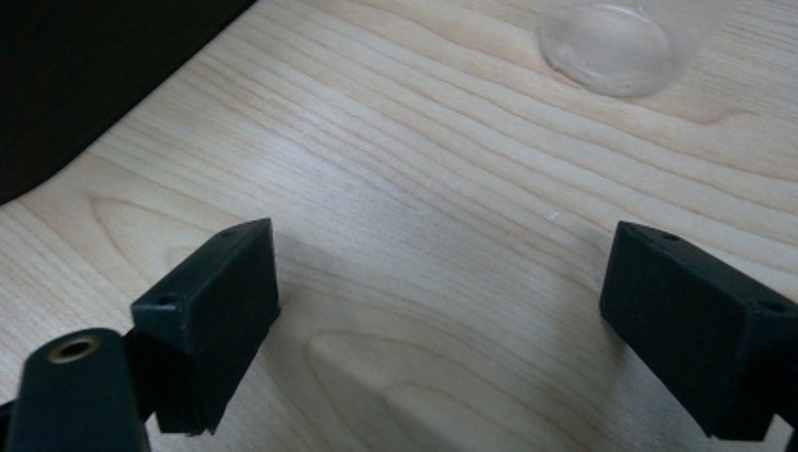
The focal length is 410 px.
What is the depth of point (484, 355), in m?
0.095
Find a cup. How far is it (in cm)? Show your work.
Pixel: (622, 44)
Edges: (541, 48), (699, 48)
Size in the image = 699 - 541 = 158 px
True size ≈ 5.6 cm
Depth = focal length · true size / size in the image = 410 · 5.6 / 158 = 14.5 cm
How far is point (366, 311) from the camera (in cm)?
9.9
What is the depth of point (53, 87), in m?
0.107
